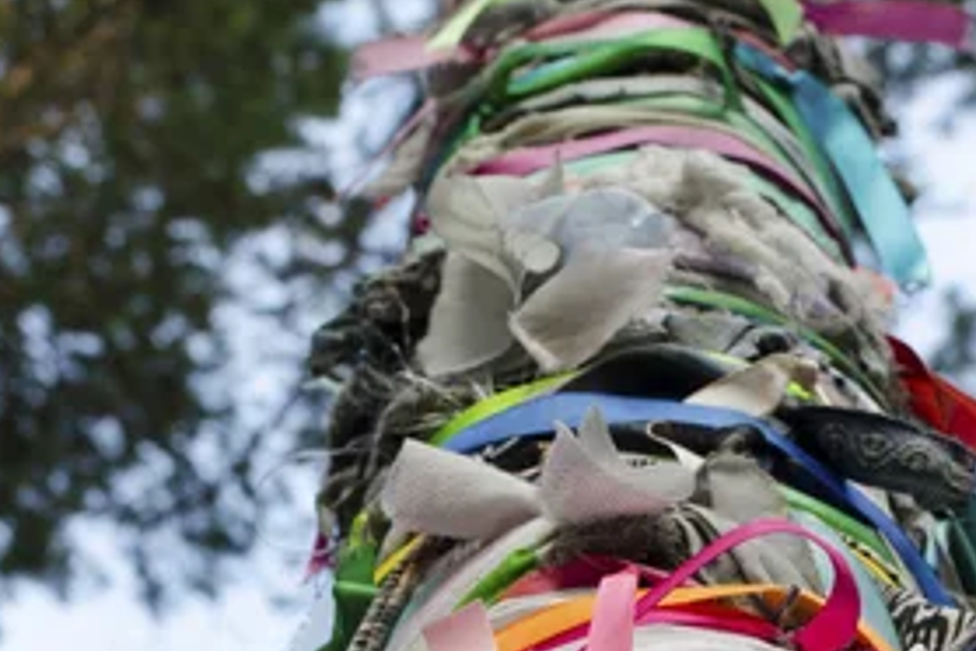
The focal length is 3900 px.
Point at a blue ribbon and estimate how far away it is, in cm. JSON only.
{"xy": [687, 414], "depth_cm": 165.3}
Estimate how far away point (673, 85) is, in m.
2.029
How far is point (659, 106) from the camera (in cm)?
199.9
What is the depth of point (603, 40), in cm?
207.7
